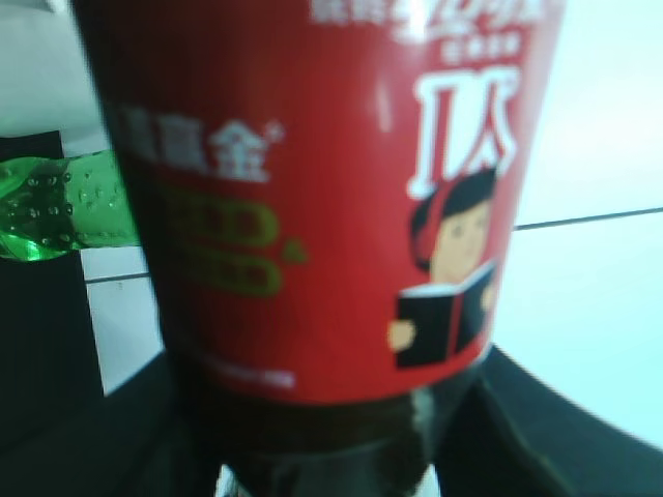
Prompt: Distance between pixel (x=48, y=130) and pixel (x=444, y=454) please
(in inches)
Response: approx. 12.3 in

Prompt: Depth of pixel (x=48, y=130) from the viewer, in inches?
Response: approx. 12.3 in

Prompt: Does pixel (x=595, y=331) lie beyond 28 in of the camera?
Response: no

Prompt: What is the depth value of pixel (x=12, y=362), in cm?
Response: approx. 27.6 cm

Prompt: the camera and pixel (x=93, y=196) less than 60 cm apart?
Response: yes

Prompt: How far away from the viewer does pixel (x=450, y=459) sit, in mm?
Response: approx. 90 mm

